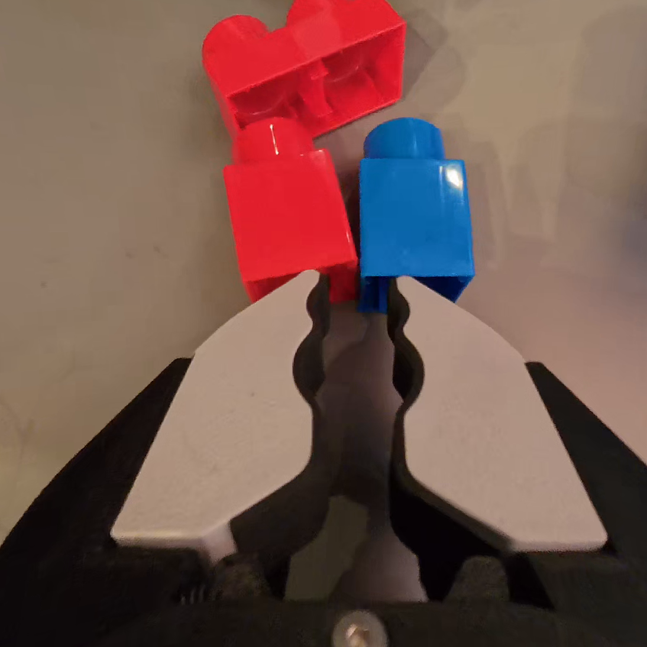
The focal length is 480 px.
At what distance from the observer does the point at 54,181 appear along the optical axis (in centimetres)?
17.3

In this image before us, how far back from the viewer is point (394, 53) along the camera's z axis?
15.8 centimetres

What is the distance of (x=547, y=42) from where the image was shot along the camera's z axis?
18.4cm

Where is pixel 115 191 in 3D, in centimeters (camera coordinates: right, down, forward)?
(-7.2, -4.7, 17.2)

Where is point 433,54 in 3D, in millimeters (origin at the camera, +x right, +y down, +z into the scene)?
(45, -108, 183)

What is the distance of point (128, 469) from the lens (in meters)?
0.076

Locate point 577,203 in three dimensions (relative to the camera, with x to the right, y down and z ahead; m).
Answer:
(0.094, -0.044, 0.166)

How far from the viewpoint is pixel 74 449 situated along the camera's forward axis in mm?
150

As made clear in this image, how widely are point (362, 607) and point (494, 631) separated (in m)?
0.014

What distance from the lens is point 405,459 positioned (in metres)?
0.075

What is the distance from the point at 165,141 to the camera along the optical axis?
176 mm

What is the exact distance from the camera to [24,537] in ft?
0.223

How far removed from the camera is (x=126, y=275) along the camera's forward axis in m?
0.164
